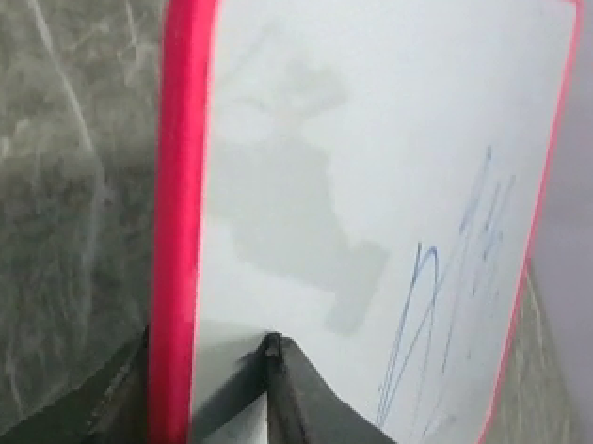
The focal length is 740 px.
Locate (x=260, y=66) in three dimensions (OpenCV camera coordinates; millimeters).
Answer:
(-6, -27, 129)

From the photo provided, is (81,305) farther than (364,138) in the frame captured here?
Yes

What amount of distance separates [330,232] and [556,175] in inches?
31.22

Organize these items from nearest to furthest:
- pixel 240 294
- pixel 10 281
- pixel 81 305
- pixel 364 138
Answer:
pixel 240 294, pixel 364 138, pixel 10 281, pixel 81 305

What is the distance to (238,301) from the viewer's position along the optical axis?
134 millimetres

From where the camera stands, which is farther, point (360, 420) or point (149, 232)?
point (149, 232)

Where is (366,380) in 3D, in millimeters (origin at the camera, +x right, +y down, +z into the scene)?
(19, 44, 205)

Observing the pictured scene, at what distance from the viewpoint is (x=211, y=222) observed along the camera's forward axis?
0.122 m

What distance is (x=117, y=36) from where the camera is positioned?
363mm

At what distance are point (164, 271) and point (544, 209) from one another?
2.811ft

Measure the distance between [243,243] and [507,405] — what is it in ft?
2.046

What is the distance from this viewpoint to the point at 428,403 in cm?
27.1

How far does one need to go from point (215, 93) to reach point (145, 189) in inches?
9.64

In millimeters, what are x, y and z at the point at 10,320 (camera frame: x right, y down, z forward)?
(-109, 38, 273)

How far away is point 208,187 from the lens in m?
0.120

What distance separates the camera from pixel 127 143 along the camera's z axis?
13.82 inches

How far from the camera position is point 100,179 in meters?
0.331

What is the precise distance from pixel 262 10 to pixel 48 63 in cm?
22.3

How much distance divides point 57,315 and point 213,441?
0.583 ft

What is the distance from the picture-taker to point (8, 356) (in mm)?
268

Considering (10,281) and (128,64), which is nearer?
(10,281)

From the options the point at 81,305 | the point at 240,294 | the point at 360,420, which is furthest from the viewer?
the point at 81,305

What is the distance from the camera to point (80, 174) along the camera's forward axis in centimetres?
32.1
